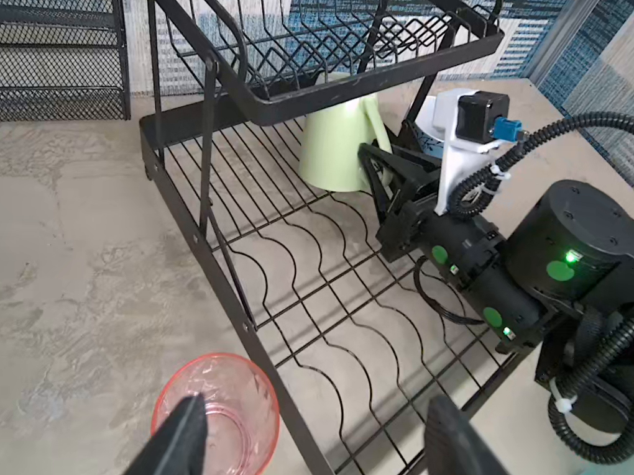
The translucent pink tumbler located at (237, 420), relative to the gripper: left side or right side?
left
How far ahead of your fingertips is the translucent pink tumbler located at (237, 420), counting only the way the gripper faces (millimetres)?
173
